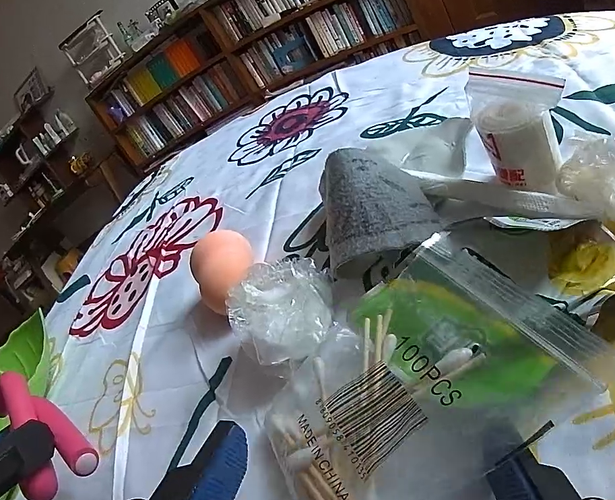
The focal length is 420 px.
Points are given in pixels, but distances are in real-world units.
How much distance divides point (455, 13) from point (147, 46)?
142.2 cm

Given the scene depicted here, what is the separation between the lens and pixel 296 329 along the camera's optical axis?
0.164m

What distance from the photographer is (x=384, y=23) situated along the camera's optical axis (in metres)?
1.582

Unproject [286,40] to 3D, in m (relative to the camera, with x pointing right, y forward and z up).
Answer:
(-0.121, 1.695, 0.944)

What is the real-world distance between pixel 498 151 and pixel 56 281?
3.113 m

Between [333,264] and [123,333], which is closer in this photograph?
[333,264]

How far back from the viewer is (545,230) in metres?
0.143

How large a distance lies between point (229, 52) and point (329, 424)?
1885 millimetres

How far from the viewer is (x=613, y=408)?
0.095m

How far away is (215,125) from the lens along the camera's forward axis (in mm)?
1963

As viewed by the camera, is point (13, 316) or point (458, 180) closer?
point (458, 180)

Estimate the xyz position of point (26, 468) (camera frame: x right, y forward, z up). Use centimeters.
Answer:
(-12.2, 12.6, -8.2)

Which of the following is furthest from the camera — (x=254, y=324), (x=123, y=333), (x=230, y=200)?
(x=230, y=200)

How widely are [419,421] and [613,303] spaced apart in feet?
0.279

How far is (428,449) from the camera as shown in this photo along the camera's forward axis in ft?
0.356

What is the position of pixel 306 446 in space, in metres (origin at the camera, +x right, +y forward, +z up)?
(-0.002, 0.129, -0.066)

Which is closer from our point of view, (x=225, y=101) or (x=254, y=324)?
(x=254, y=324)

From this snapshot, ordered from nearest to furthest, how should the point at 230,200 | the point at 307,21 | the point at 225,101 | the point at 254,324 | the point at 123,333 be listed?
the point at 254,324, the point at 123,333, the point at 230,200, the point at 307,21, the point at 225,101

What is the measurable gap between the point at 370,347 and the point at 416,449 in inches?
1.72

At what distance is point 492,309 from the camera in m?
0.130

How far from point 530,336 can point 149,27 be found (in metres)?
2.210

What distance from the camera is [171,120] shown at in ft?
6.608

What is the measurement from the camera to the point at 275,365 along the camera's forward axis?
0.550ft
